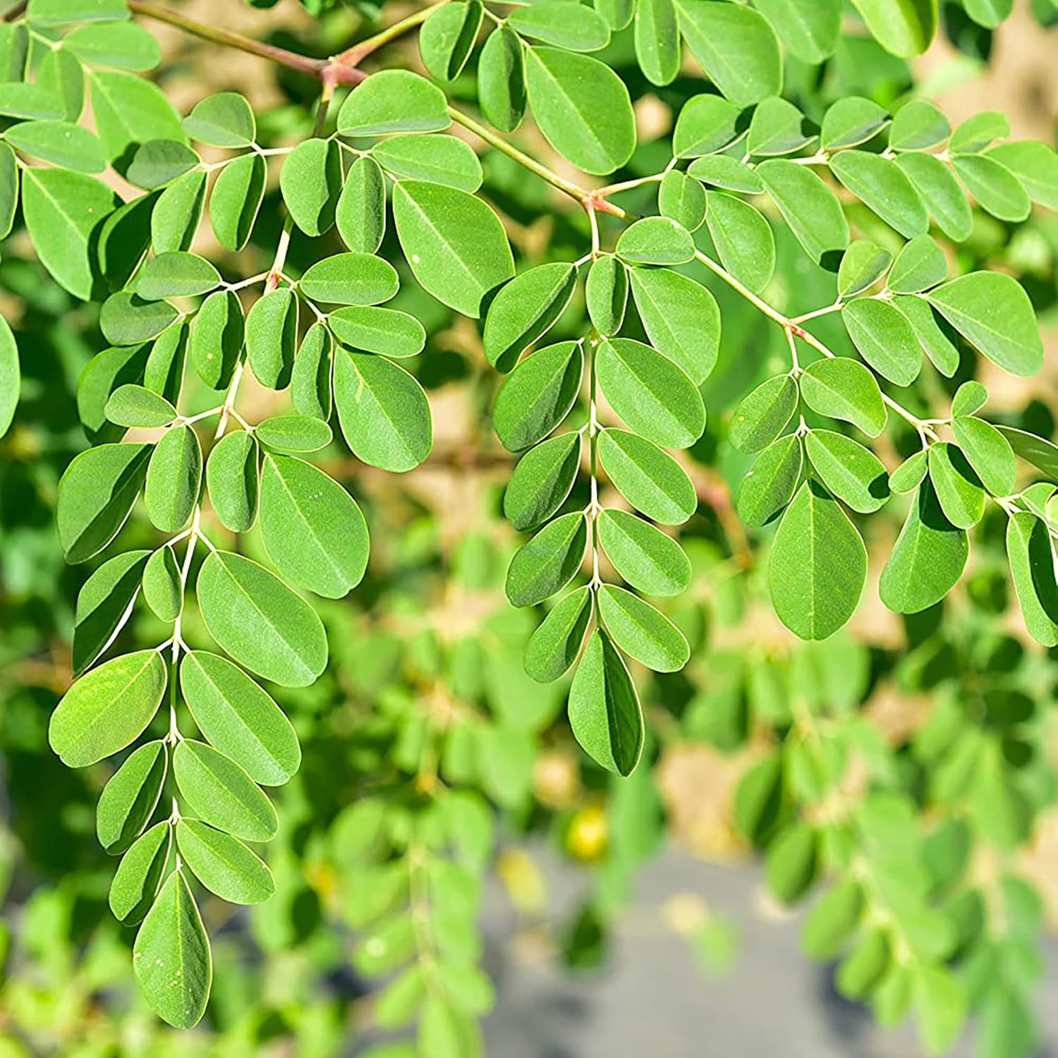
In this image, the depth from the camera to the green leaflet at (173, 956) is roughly 23 cm.
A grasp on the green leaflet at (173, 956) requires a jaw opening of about 1 cm.
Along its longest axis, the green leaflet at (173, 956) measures 2 cm.
